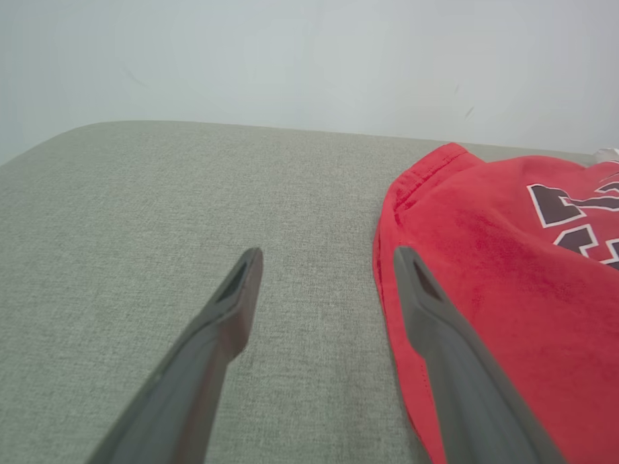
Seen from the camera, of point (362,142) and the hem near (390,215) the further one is point (362,142).
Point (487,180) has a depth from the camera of 9.9 in.
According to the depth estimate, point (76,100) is 23.7 in from the camera.
